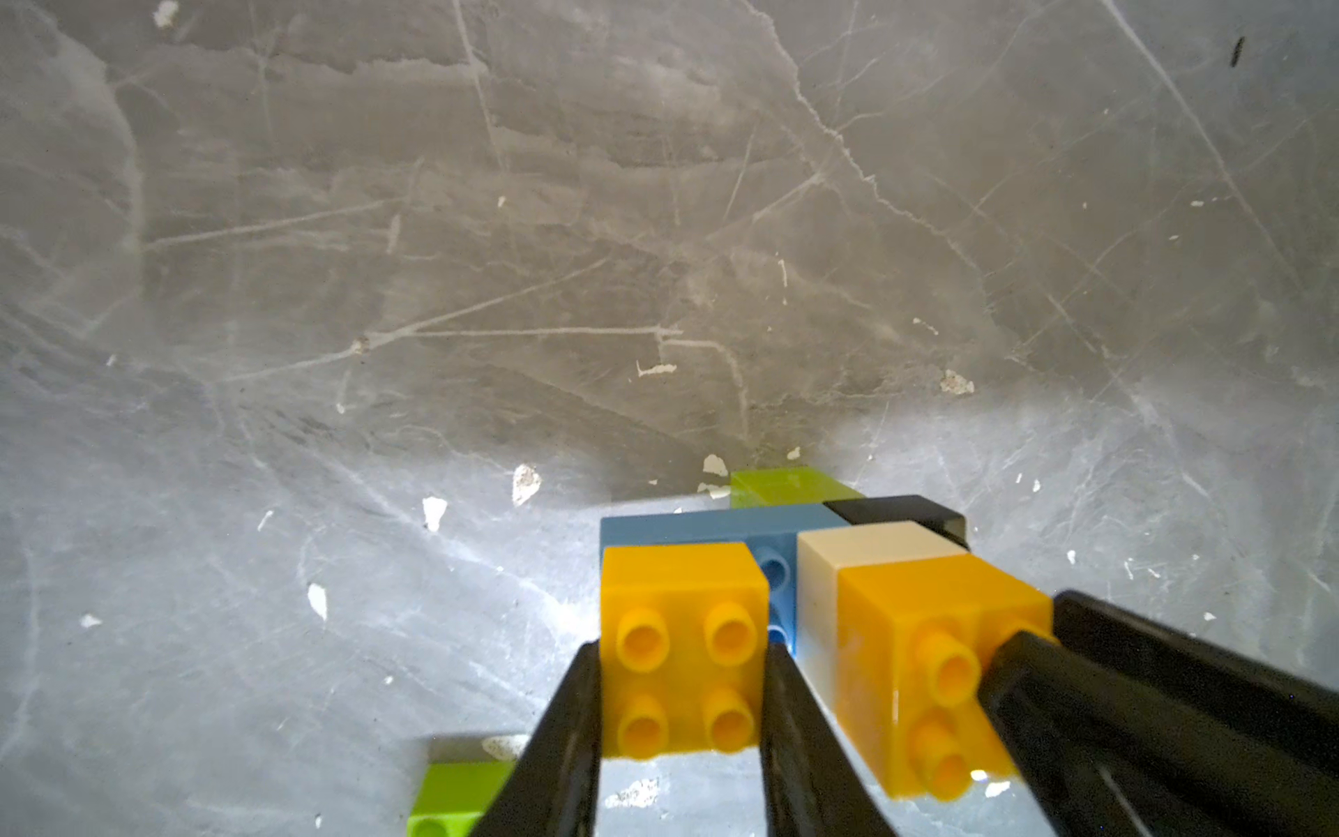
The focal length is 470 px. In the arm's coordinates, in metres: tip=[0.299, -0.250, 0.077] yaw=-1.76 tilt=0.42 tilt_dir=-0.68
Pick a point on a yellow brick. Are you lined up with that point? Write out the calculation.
Yellow brick: at (681, 623)
Going straight down, the gripper lands at: (674, 670)
Error right in the picture ≈ -0.001 m
Error up in the picture ≈ 0.016 m
Picture right, in the arm's axes = (cos(yaw), sin(yaw)) = (cos(-1.76), sin(-1.76)) = (-0.188, -0.982)
Picture up, in the arm's axes = (-sin(yaw), cos(yaw)) = (0.982, -0.188)
Move = error right × picture right + error up × picture up = -0.001 × (-0.188, -0.982) + 0.016 × (0.982, -0.188) = (0.016, -0.002) m
Target = tip + move = (0.299, -0.250) + (0.016, -0.002) = (0.315, -0.252) m
Length of the move = √(0.016² + (-0.002)²) = 0.016 m
Lined up (within 0.02 m)? 0.016 < 0.02, so yes
